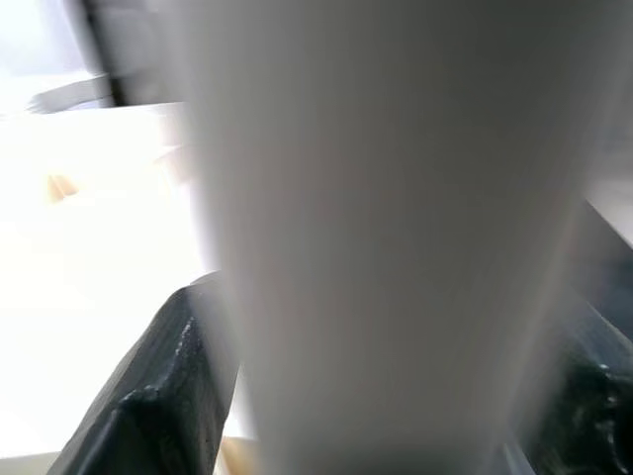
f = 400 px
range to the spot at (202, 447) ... 6.3 cm
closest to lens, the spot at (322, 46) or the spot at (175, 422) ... the spot at (322, 46)
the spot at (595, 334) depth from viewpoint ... 6.0 cm
